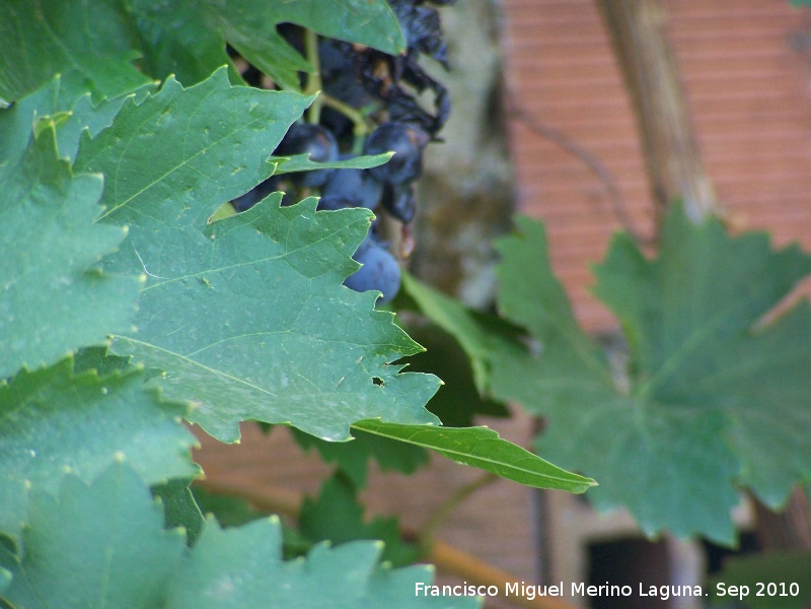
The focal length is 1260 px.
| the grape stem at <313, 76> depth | 304 mm |
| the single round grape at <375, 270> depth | 291 mm |
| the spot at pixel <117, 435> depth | 208 mm |
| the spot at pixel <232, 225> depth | 246 mm |
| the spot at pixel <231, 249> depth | 245 mm |
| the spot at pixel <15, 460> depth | 208 mm |
